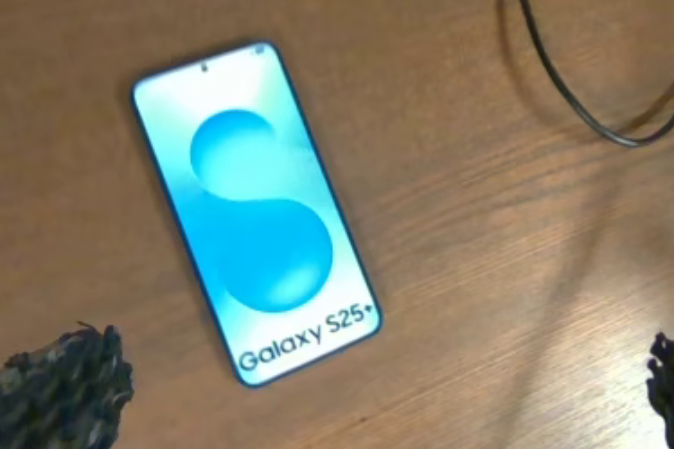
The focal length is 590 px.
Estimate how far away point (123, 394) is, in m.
0.10
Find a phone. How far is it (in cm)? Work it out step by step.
Pixel: (279, 268)
Edge pixels: (197, 61), (315, 360)
Span in the image = √((315 - 197)² + (360 - 61)²) = 321 px
Actual span ≈ 15.8 cm
Depth = focal length × actual span / span in the image = 590 × 15.8 / 321 = 29.0 cm
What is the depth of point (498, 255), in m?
0.32
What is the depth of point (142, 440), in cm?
26.9
